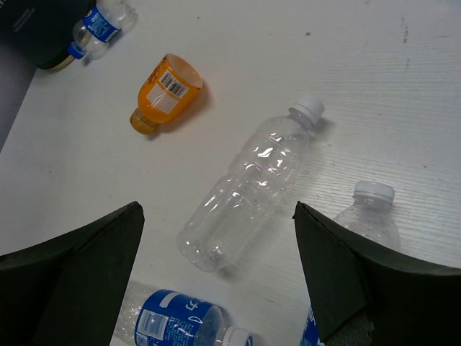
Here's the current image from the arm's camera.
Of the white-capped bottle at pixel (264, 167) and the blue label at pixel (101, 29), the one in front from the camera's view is the white-capped bottle.
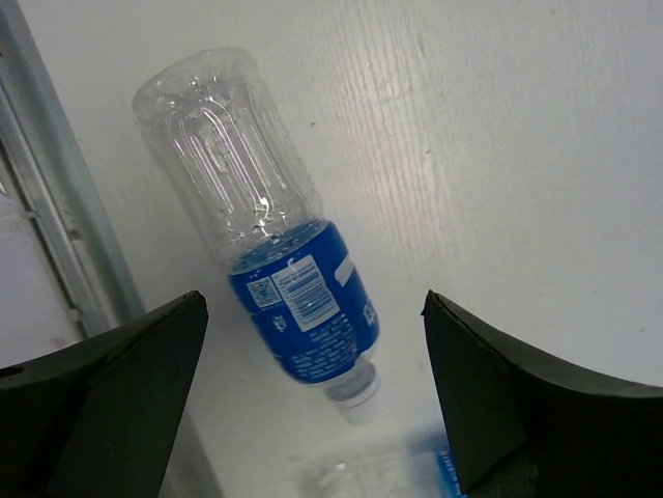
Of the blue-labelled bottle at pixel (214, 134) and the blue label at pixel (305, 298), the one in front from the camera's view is the blue label.
